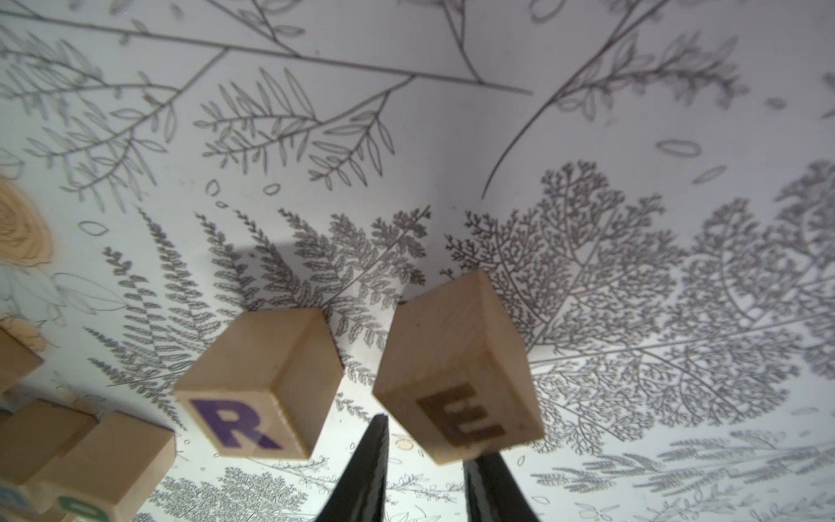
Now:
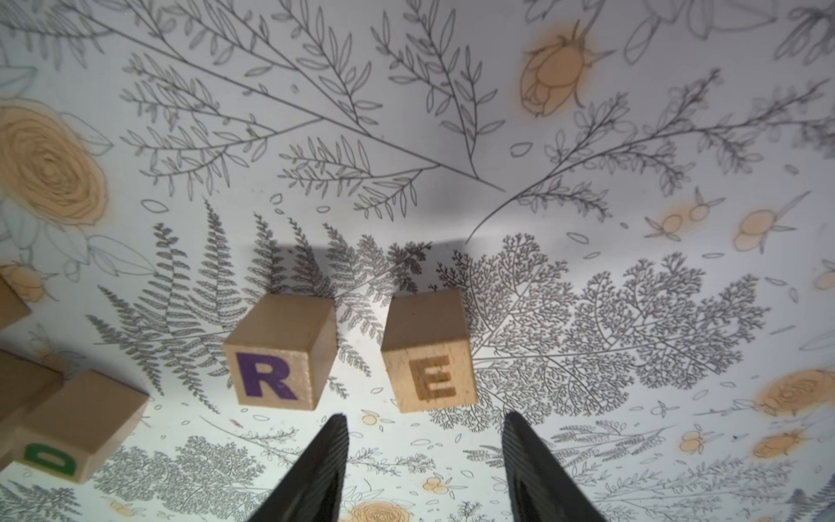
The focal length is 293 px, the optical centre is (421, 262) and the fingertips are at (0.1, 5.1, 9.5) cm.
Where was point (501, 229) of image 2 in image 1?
[536, 162]
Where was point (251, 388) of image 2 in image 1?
[225, 438]
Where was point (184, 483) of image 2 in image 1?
[237, 510]
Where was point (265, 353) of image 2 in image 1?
[222, 397]
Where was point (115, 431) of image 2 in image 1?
[138, 475]
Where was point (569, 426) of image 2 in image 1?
[685, 440]
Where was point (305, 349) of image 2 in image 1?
[269, 388]
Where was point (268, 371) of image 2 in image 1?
[234, 419]
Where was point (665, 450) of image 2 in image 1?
out of view
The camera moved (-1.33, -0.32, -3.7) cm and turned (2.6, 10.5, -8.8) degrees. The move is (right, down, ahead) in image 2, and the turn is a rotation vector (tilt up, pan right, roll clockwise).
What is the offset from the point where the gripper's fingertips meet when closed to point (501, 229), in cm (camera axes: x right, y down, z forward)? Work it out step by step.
In image 1: (536, 162)
Lens distortion: small
Corrected for the turn = (536, 162) rotated by (-2.6, -10.5, 8.8) degrees = (488, 195)
Shift in y = 195 - 229 = -34 px
Pixels from centre = 195 - 262 = -67 px
Depth = (focal length * move down - pixels from centre * move ahead) / shift = (293 * (-0.32) - (-67) * (-3.7)) / (-34) = (-93.76 - 247.9) / (-34) = -341.66 / (-34) = 10.0 cm
Right of the camera = (x - centre x) * depth / focal length = (501 - 421) * 10.0 / 293 = 2.7 cm
Down from the camera = (y - centre y) * depth / focal length = (229 - 262) * 10.0 / 293 = -1.1 cm
Offset = (right, down, depth) - fingertips = (2.7, -1.1, 10.0) - (0.1, 5.1, 9.5) = (2.6, -6.2, 0.5) cm
Would the fingertips close on that exact spot? no
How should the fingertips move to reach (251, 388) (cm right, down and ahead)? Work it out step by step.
In image 1: (225, 438)
Lens distortion: small
Corrected for the turn = (225, 438) rotated by (-2.6, -10.5, 8.8) degrees = (94, 446)
Shift in x = 94 - 251 = -157 px
Pixels from centre = 94 - 421 = -327 px
Depth = (focal length * move right - pixels from centre * move ahead) / shift = (293 * (-1.33) - (-327) * (-3.7)) / (-157) = (-389.69 - 1209.9) / (-157) = -1599.59 / (-157) = 10.2 cm
Right of the camera ≈ -6.0 cm
Down from the camera ≈ 4.1 cm
Offset = (right, down, depth) - fingertips = (-6.0, 4.1, 10.2) - (0.1, 5.1, 9.5) = (-6.1, -1.0, 0.7) cm
Would the fingertips close on that exact spot? no
